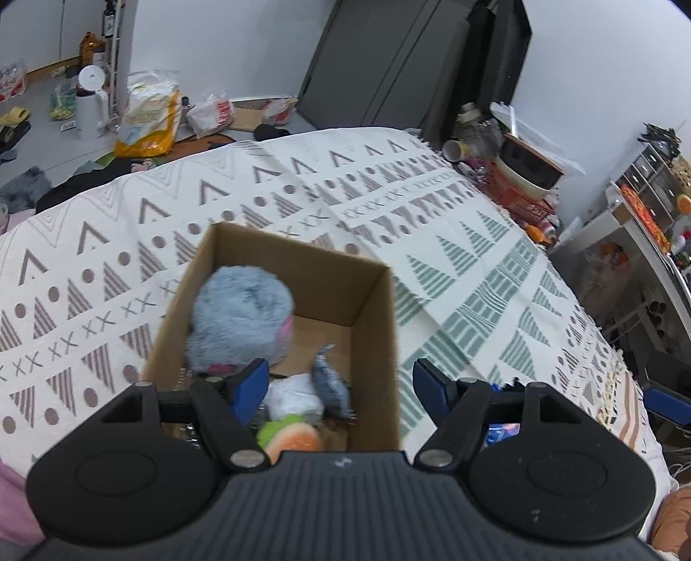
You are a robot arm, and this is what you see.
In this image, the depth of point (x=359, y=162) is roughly 0.510 metres.
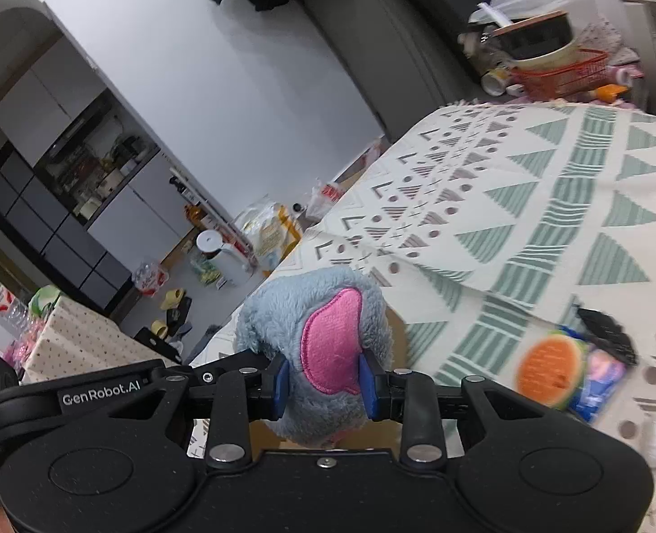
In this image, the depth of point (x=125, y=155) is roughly 2.183 metres.
